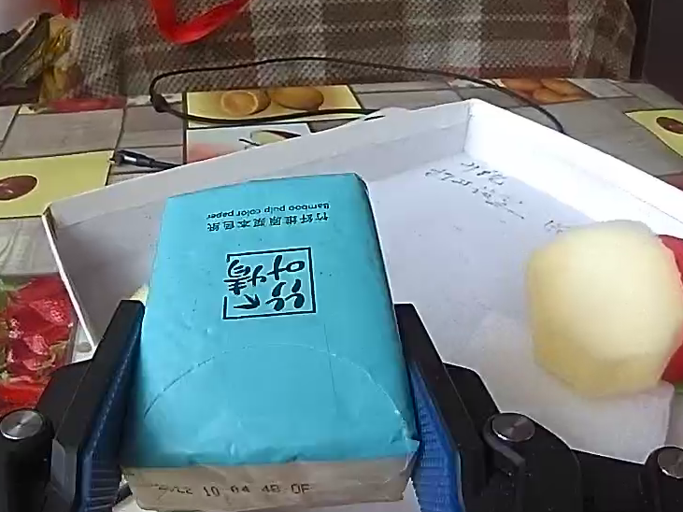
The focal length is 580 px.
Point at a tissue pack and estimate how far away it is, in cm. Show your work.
Pixel: (271, 319)
Edge pixels: (139, 352), (397, 334)
Size in the image = √((397 − 139)² + (352 − 334)²) = 259 px
Actual size ≈ 4.8 cm
Depth = focal length × actual size ÷ size in the image = 580 × 4.8 ÷ 259 = 10.7 cm
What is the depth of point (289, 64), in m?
0.667
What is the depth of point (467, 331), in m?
0.236
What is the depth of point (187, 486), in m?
0.088
